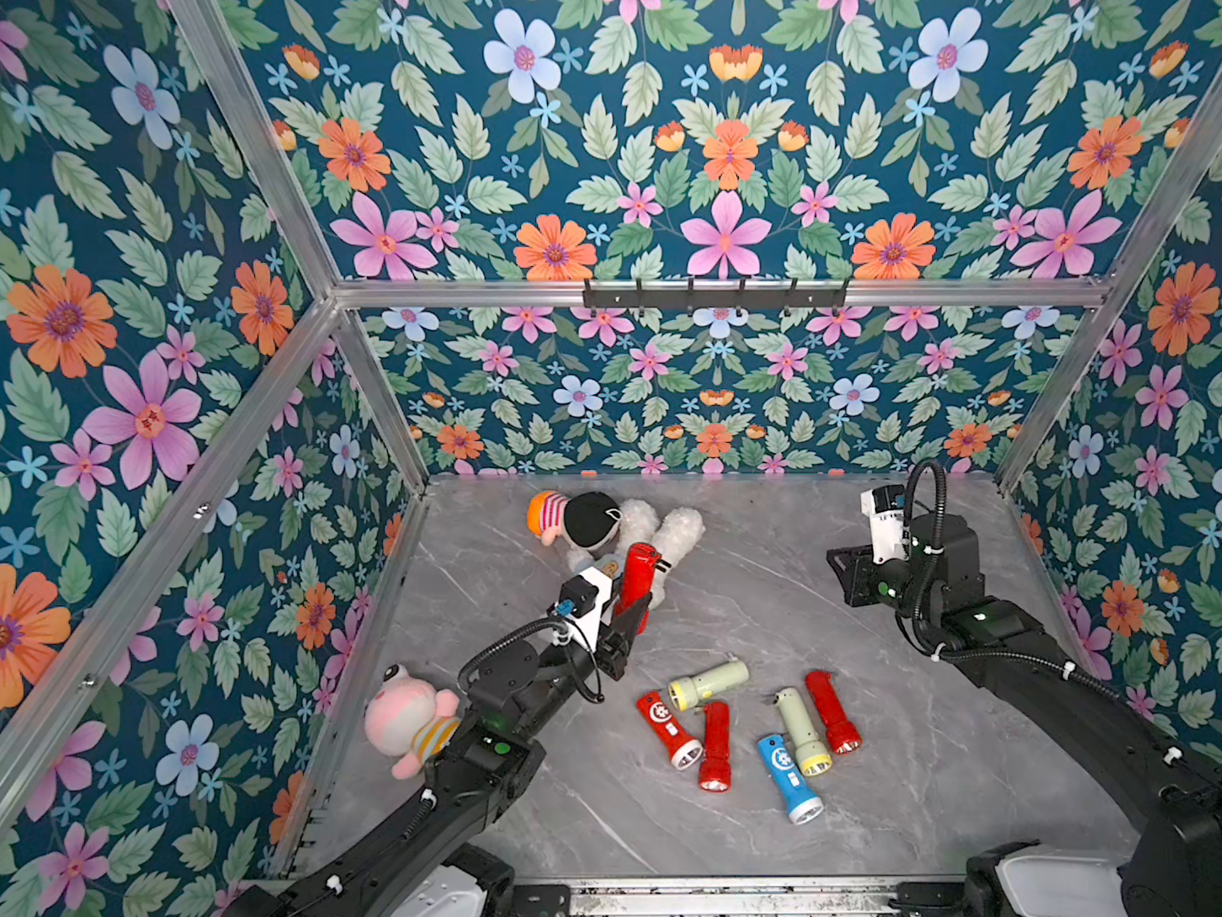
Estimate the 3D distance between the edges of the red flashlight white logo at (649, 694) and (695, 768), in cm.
12.1
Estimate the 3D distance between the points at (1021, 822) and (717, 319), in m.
0.858
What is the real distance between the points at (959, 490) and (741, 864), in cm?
80.4
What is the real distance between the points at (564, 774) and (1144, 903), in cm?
66.5
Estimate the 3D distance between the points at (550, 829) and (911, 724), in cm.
53.4
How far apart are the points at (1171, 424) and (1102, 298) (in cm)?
22.6
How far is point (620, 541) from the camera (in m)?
1.075
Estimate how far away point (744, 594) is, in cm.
105.6
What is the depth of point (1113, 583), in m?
0.981
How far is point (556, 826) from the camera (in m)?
0.825
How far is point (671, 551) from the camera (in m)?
1.000
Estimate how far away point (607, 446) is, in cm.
120.1
